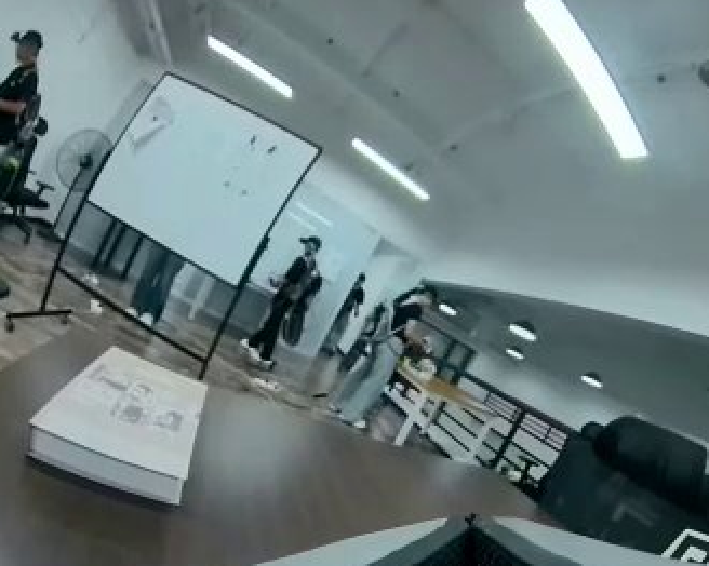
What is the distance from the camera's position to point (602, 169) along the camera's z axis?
2841 millimetres

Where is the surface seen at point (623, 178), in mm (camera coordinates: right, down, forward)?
(2660, -1267, 2678)

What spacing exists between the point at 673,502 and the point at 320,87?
18.485 ft

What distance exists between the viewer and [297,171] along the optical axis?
189.8 cm

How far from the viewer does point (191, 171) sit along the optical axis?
1.907 metres

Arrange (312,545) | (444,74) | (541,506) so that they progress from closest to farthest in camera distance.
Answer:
(312,545)
(541,506)
(444,74)

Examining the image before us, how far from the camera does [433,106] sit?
3998 millimetres

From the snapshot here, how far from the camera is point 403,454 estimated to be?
755 millimetres

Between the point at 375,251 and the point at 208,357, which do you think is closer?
the point at 208,357

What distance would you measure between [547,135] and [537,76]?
0.710 m

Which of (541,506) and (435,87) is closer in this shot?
(541,506)

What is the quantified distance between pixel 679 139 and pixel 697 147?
16.6 cm

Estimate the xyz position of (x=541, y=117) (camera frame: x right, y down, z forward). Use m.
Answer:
(1.787, -1.824, 2.963)

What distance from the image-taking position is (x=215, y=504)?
32.3cm

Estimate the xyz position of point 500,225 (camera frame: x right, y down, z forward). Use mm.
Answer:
(2097, -926, 4579)

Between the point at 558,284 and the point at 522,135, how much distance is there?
1786 millimetres

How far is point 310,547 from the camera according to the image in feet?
1.015

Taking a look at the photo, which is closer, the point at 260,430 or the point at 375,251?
the point at 260,430

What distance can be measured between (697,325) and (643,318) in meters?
0.477

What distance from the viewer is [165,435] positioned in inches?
14.03

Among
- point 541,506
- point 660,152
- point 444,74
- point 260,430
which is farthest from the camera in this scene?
point 444,74

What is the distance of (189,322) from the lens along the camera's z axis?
384.4 centimetres

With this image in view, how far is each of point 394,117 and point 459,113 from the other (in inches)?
34.34
